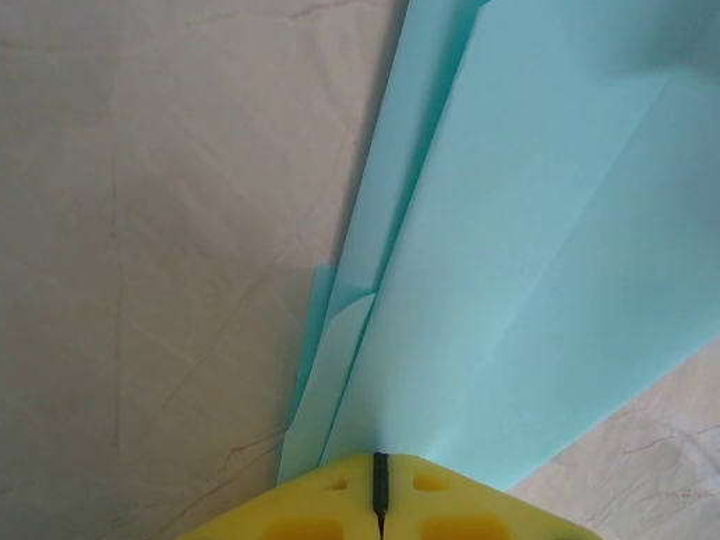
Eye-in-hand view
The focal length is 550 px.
Input: Compute the distance from the fingertips to the paper plane at (x=567, y=221). Answer in cm.
Output: Distance is 5.6 centimeters.
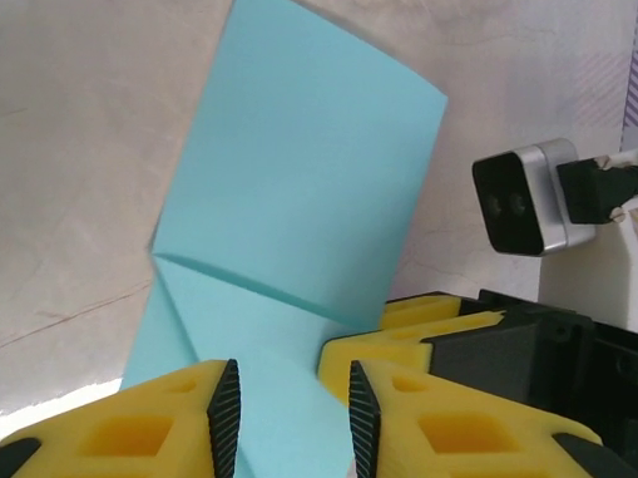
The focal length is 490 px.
Input: Compute the distance from the fingertips to the paper at (x=297, y=172). Answer in cm.
Output: Distance is 10.0 centimeters.
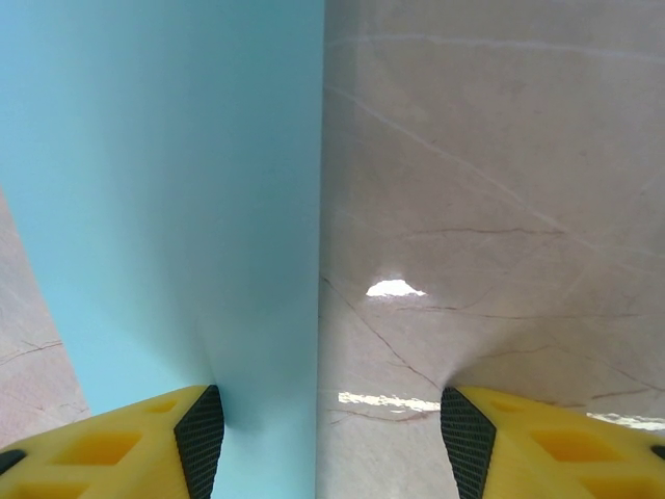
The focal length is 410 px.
Input: Compute the distance from the fingertips to the paper at (x=178, y=208). Answer in cm.
Output: Distance is 5.6 centimeters.
